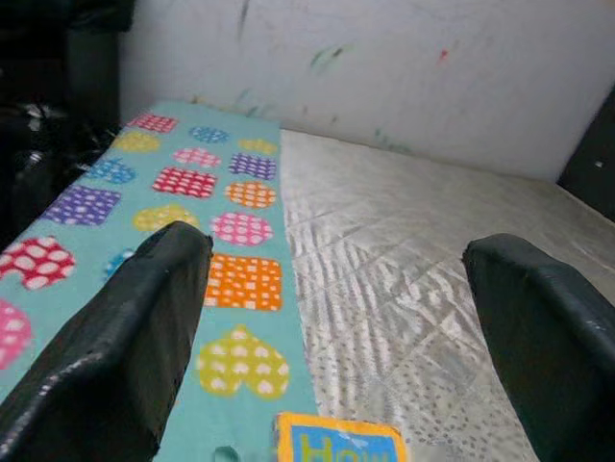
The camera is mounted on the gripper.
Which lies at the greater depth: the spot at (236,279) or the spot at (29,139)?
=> The spot at (29,139)
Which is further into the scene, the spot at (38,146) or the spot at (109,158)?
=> The spot at (38,146)
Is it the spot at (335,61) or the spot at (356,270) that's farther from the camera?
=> The spot at (335,61)
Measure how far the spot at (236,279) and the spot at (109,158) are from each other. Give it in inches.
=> 18.9 in
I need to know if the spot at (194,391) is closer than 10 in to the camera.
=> No
